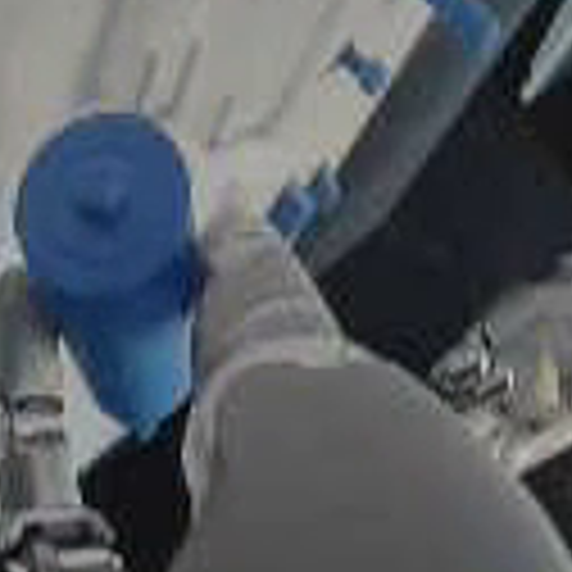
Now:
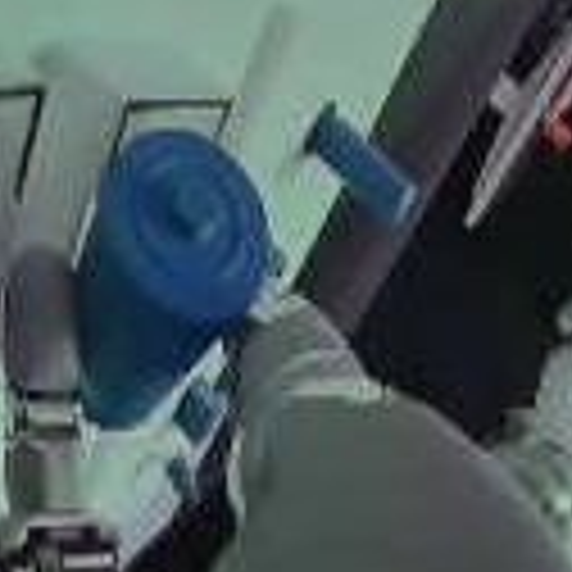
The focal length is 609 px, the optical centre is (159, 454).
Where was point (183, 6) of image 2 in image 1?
out of view
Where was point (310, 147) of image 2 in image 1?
out of view
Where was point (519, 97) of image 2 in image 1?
out of view
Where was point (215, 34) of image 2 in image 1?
out of view
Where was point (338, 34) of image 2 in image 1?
out of view
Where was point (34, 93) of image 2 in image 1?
out of view
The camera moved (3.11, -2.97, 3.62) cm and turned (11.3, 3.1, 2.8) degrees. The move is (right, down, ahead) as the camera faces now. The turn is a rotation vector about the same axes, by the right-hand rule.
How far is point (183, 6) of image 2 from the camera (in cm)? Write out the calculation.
Match in image 1: out of view, so can't triangulate
Estimated depth ≈ 12.8 cm
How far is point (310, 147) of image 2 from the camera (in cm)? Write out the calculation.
Match in image 1: out of view, so can't triangulate
Estimated depth ≈ 21.8 cm
